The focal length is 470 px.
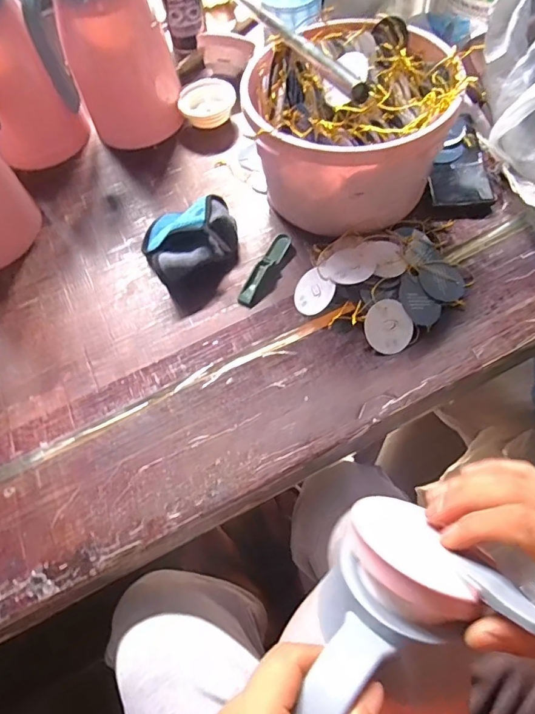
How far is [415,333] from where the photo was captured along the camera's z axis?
1.567 ft

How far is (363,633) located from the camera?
0.834 ft

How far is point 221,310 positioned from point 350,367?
0.156m

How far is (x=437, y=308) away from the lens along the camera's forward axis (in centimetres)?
48.8

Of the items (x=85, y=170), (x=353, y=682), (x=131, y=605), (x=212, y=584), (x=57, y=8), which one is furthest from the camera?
(x=85, y=170)

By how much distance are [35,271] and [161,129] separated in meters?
0.272

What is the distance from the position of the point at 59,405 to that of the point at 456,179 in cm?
52.2

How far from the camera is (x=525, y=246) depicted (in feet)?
1.732

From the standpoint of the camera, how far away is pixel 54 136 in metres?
0.652

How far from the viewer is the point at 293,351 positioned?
19.15 inches

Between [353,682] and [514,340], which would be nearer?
[353,682]

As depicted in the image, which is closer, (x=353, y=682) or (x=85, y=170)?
(x=353, y=682)

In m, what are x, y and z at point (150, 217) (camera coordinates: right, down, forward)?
(-0.151, -0.179, 0.599)

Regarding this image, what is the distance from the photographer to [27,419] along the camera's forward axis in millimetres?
476

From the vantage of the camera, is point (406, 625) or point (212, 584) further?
point (212, 584)

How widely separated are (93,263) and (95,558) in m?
0.339

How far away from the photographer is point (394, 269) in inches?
19.27

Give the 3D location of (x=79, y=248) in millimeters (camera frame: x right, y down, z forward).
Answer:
(-237, -138, 590)

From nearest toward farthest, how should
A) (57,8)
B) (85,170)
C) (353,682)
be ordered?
(353,682), (57,8), (85,170)

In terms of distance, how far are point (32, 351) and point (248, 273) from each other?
256mm

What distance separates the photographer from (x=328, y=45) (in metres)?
0.482

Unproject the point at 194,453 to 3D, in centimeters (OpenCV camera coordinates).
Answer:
(-6.9, 9.1, 44.3)

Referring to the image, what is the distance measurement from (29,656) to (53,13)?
1374 millimetres
